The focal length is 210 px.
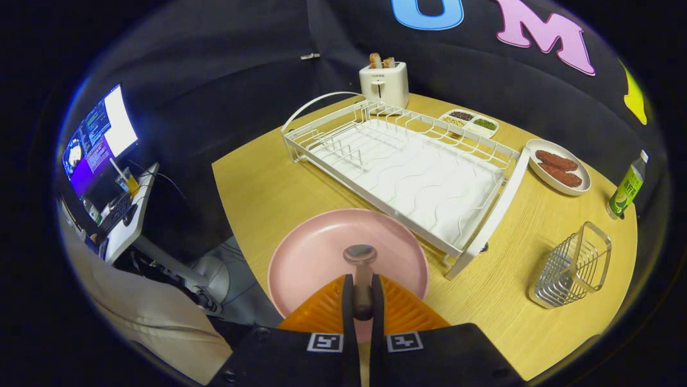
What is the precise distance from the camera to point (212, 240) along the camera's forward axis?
1.115m

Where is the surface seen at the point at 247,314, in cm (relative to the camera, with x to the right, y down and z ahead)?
(-55.4, 75.8, 88.9)

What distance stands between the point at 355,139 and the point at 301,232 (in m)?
0.296

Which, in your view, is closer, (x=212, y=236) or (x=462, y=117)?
(x=462, y=117)

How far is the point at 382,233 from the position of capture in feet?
0.910

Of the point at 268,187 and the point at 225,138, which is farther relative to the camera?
the point at 225,138

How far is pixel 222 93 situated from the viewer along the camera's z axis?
72.2 cm

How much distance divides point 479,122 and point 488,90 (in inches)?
8.64

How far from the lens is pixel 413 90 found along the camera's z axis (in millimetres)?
744

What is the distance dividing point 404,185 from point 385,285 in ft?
0.789

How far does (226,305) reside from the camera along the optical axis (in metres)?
0.936

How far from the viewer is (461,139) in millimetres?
402

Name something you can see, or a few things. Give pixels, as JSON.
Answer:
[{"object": "spoon", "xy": [361, 269]}]

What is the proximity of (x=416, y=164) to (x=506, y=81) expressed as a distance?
0.530m

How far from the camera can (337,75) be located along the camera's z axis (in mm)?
927

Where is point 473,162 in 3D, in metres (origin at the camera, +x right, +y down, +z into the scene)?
(0.250, -0.071, 0.347)

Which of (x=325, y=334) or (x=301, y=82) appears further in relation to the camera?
(x=301, y=82)

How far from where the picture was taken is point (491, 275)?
0.206 m
